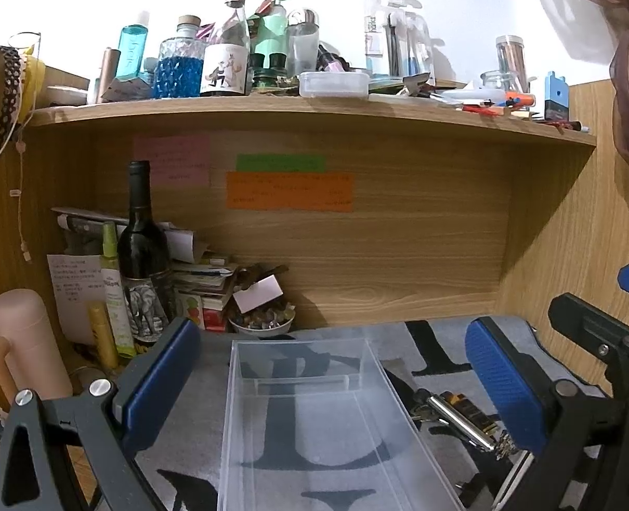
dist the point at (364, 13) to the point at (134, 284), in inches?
20.0 inches
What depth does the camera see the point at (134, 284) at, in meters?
0.333 meters
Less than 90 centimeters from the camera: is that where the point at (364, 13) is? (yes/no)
yes
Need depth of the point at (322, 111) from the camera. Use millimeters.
278 millimeters
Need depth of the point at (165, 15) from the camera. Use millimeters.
419 millimeters
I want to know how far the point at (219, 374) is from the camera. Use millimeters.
397 millimeters
